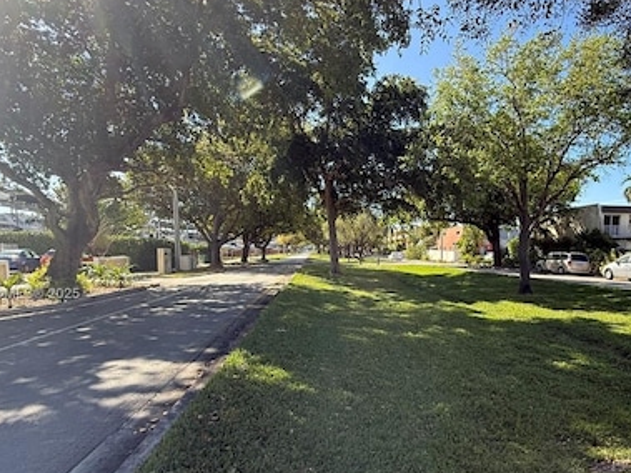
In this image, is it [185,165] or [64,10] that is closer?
[64,10]

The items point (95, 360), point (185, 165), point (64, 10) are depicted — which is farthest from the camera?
point (185, 165)

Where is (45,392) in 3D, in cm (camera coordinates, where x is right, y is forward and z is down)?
(-317, 633, 191)

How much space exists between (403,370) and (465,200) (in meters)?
14.9

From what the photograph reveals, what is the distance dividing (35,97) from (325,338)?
13.0 m

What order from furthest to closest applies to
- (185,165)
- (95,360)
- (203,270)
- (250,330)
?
(203,270), (185,165), (250,330), (95,360)

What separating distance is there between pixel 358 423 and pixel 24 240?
1722 inches

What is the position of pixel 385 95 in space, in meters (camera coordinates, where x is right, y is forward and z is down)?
(3.49, 24.05, -6.60)

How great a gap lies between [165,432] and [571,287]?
1937 cm

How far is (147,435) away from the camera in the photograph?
469 centimetres

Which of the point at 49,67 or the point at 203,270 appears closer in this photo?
the point at 49,67

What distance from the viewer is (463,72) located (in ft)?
52.2

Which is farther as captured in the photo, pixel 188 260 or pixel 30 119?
pixel 188 260

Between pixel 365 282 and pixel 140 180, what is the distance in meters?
12.9

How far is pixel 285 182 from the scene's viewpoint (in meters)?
24.7

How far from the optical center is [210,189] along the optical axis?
39449 mm

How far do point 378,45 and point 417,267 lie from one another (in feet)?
115

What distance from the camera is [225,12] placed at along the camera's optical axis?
12.8 m

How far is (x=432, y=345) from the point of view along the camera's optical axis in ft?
27.3

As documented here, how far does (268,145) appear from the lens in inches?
932

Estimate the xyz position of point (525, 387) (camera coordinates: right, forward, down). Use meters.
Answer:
(2.63, 5.62, 1.89)

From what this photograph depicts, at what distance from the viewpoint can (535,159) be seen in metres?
15.6

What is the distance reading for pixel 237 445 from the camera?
4.10 meters
